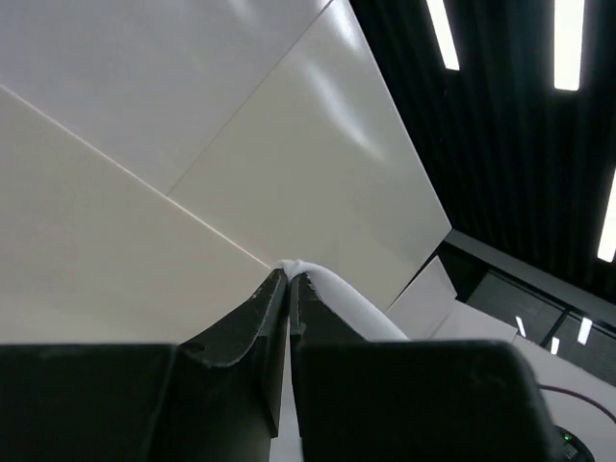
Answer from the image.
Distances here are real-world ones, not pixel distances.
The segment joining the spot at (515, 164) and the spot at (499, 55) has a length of 3.3 ft.
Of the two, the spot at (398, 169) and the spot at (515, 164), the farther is the spot at (515, 164).
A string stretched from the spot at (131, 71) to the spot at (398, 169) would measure 3.0 ft.
